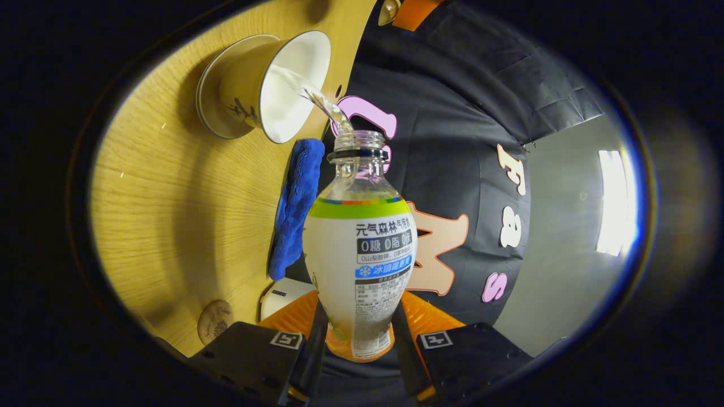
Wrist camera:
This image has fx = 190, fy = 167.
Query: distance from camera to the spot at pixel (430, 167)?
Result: Approximately 30.0 inches
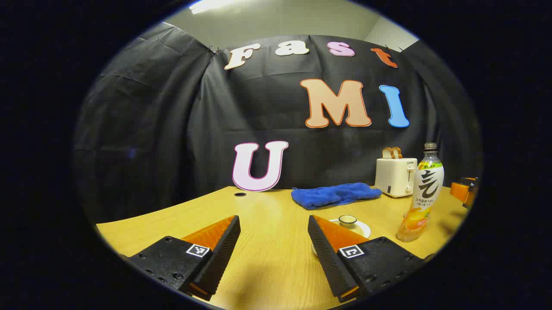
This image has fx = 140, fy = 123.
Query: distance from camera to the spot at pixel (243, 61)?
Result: Approximately 32.8 inches
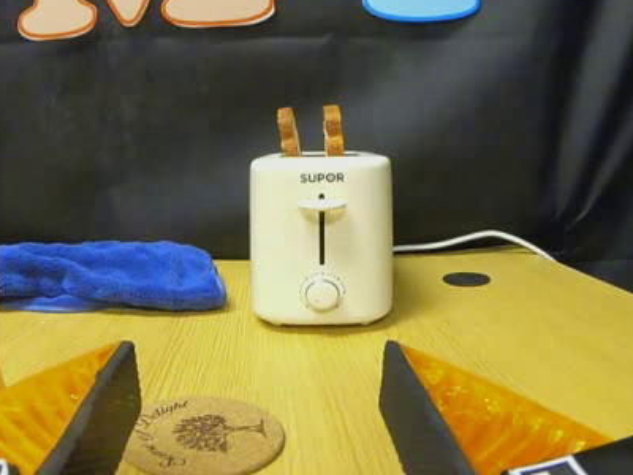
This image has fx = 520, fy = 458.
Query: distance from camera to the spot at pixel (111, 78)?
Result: Approximately 27.3 inches
